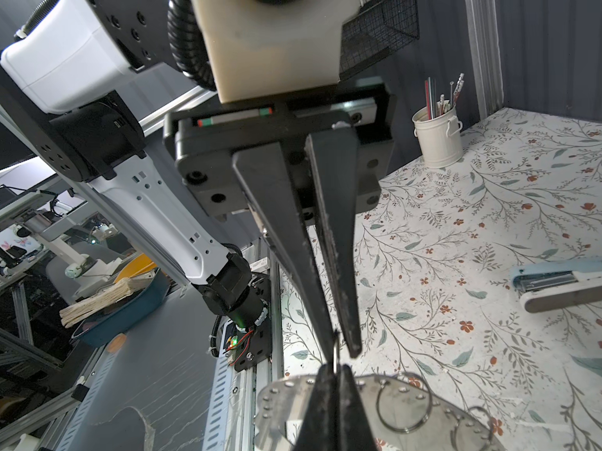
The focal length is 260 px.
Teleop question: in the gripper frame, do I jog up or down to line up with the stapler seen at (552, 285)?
Shift down.
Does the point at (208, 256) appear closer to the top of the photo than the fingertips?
Yes.
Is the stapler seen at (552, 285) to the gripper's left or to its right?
Right, that's it.
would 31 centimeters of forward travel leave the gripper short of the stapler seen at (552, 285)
no
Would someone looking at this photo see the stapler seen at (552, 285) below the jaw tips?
No.
